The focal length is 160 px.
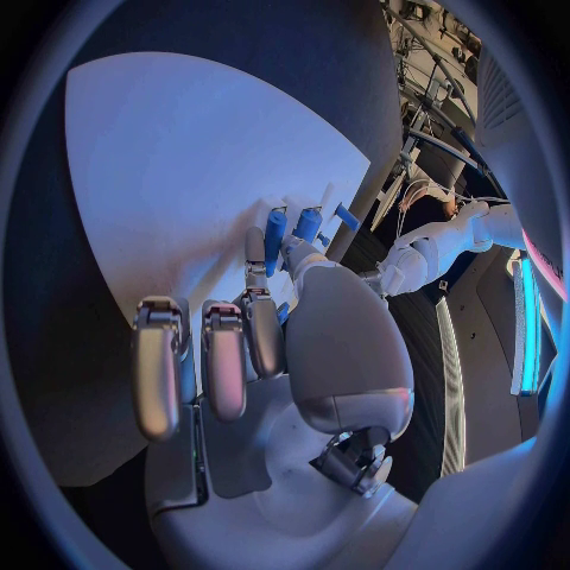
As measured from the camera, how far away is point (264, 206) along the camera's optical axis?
0.392ft

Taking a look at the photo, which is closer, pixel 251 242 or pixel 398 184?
pixel 251 242

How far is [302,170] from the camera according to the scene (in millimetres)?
133

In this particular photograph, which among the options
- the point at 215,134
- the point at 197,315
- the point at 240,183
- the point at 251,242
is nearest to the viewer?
the point at 215,134

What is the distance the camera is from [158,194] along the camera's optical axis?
0.203 feet

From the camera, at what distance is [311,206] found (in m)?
0.15

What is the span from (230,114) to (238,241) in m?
0.08

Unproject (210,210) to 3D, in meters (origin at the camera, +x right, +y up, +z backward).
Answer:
(-0.044, 0.037, -0.092)

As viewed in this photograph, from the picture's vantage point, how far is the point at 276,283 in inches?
9.68

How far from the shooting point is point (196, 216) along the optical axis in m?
0.09

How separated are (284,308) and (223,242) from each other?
9.86 inches

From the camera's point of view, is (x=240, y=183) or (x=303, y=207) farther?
(x=303, y=207)

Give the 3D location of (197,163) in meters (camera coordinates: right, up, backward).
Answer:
(-0.043, 0.051, -0.069)

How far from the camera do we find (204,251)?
10.7 cm

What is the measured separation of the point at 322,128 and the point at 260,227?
94 millimetres

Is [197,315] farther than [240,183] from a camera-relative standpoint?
Yes

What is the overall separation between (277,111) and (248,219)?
6.8cm

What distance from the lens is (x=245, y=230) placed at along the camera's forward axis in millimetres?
127

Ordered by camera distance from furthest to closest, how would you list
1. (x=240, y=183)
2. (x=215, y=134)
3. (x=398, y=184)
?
(x=398, y=184)
(x=240, y=183)
(x=215, y=134)

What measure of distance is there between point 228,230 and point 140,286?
6.9 cm

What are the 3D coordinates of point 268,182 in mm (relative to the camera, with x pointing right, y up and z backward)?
(-9, 63, -114)

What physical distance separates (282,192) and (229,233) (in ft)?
0.18

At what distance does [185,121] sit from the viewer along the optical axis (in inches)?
2.04
